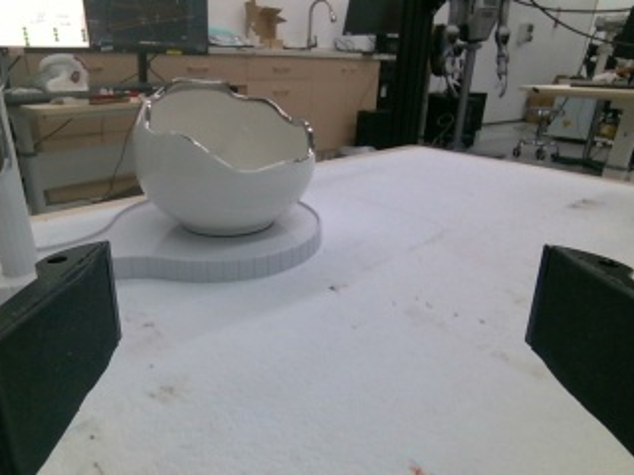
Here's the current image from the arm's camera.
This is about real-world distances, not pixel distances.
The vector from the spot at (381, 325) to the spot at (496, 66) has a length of 5.20 metres.
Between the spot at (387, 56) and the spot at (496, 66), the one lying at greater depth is the spot at (496, 66).
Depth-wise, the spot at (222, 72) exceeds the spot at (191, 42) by 0.84 metres.
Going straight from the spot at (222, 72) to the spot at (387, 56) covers 1.59 metres.
